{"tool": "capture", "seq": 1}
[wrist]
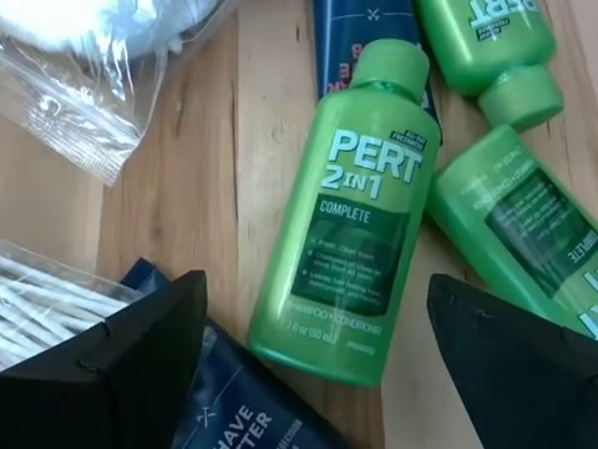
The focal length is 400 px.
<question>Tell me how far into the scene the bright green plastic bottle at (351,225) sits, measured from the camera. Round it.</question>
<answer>approx. 11 centimetres</answer>
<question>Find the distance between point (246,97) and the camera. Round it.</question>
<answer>approx. 14 centimetres</answer>
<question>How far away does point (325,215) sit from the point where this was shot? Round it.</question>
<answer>approx. 11 centimetres</answer>
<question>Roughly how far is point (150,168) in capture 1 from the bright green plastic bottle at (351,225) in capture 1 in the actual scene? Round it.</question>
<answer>approx. 7 centimetres</answer>
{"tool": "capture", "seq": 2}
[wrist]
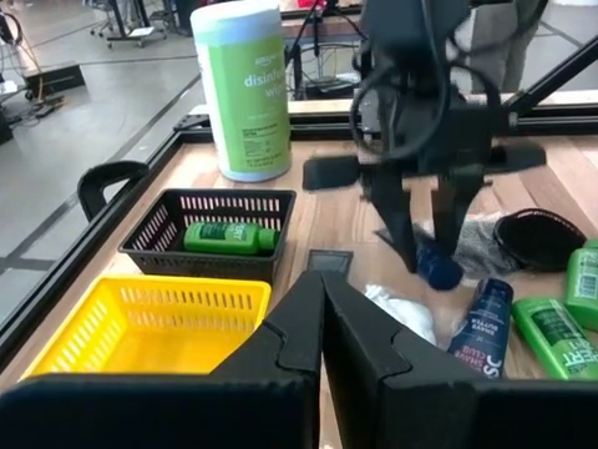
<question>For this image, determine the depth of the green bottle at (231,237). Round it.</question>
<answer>approx. 42 centimetres</answer>
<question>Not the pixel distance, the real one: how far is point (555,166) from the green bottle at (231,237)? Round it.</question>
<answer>approx. 43 centimetres</answer>
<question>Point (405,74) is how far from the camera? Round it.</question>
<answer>approx. 29 centimetres</answer>
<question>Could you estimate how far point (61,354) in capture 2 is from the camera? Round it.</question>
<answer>approx. 29 centimetres</answer>
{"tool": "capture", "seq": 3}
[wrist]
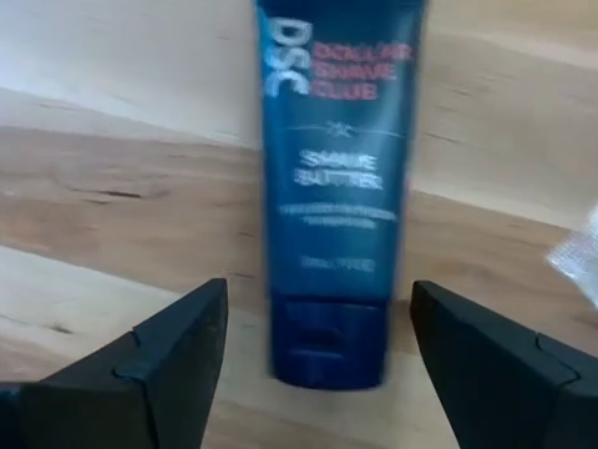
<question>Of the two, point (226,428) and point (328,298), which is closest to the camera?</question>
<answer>point (328,298)</answer>
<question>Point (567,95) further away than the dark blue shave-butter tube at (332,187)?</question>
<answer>yes</answer>
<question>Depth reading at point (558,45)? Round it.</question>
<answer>approx. 12 centimetres</answer>
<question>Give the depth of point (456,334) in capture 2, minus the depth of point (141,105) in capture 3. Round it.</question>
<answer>21 centimetres</answer>
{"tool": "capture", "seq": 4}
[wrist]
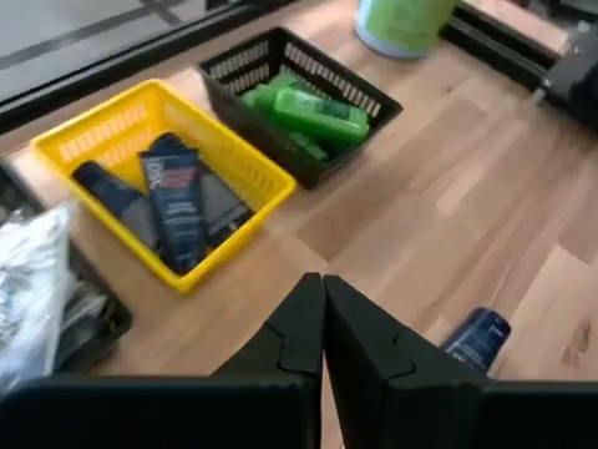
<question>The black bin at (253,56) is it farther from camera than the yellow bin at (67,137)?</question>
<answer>yes</answer>
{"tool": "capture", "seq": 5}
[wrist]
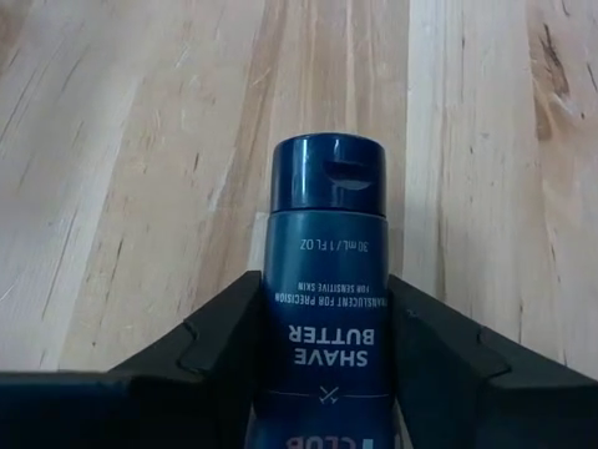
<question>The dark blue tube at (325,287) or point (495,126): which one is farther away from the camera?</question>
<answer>point (495,126)</answer>
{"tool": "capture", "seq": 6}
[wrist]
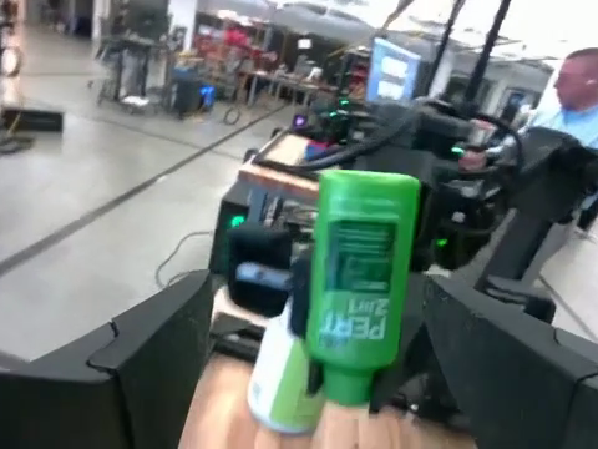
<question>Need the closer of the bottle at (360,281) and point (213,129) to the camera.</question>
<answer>the bottle at (360,281)</answer>
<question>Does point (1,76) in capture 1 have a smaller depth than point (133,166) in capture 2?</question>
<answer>yes</answer>
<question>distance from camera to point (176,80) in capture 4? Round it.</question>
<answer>approx. 41 centimetres</answer>
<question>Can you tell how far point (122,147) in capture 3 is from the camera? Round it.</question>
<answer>approx. 11 centimetres</answer>
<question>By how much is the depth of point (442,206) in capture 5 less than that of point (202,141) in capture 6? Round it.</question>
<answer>497 centimetres</answer>
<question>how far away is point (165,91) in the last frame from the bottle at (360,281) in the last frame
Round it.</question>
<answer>approx. 608 centimetres</answer>
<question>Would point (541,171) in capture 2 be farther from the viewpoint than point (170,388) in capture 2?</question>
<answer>yes</answer>
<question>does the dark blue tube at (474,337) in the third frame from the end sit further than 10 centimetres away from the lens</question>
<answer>yes</answer>
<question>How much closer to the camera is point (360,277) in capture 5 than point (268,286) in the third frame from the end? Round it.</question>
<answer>22 centimetres</answer>
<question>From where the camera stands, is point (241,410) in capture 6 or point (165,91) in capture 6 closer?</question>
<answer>point (241,410) in capture 6</answer>
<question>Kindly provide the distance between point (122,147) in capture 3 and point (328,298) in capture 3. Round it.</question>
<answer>approx. 7 centimetres</answer>
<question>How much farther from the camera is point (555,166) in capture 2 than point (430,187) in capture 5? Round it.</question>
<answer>41 centimetres</answer>
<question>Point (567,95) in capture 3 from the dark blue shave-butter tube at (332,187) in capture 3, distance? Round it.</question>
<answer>approx. 8 centimetres</answer>
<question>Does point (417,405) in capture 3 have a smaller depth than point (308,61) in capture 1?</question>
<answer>yes</answer>
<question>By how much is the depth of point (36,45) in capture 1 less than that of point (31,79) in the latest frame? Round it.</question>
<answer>488 centimetres</answer>
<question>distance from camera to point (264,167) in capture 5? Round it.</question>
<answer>approx. 12 centimetres</answer>
